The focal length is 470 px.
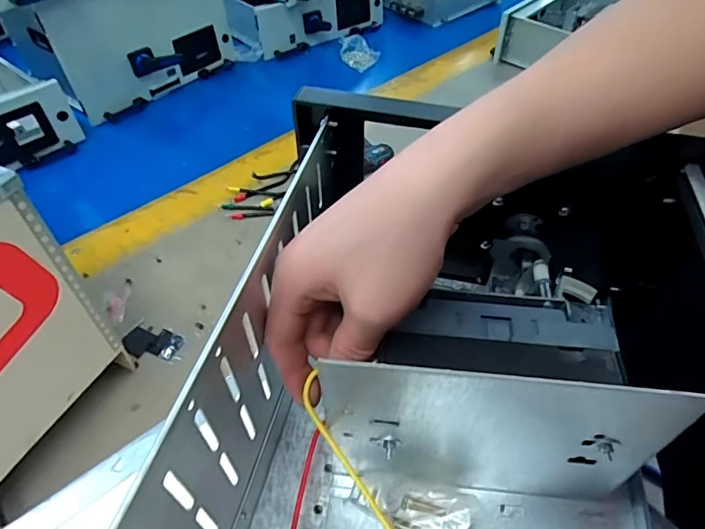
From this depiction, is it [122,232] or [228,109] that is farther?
[228,109]

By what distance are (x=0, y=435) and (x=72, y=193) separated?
3.164ft

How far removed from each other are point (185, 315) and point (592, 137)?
90.5cm

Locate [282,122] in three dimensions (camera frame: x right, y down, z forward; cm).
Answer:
(-29.7, -61.2, 198.3)

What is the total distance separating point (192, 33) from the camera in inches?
63.74

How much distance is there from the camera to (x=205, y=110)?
175.1 cm

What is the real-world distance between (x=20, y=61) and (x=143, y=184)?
628mm

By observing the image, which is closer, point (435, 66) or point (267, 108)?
point (435, 66)

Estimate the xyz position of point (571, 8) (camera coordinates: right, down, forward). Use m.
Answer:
(0.843, -0.991, 1.694)

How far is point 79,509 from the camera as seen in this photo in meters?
0.337

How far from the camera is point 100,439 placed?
2.881 feet

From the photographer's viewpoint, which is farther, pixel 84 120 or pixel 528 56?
pixel 528 56

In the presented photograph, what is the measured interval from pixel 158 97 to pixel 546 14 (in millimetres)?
1446

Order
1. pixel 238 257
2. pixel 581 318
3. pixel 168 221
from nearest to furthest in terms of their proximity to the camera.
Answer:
pixel 581 318 → pixel 238 257 → pixel 168 221

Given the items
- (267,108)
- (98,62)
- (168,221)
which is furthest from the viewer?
(267,108)

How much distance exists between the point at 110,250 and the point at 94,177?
0.507m

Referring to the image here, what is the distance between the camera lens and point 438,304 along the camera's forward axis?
0.282 metres

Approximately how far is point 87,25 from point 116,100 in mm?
226

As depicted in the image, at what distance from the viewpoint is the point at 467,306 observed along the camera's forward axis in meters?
0.281

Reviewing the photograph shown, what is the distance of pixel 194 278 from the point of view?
1.071 meters

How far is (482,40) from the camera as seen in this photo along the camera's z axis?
1875mm

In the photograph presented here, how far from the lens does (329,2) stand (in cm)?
174.8

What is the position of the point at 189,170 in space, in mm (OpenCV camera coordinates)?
(-590, -351, 1729)
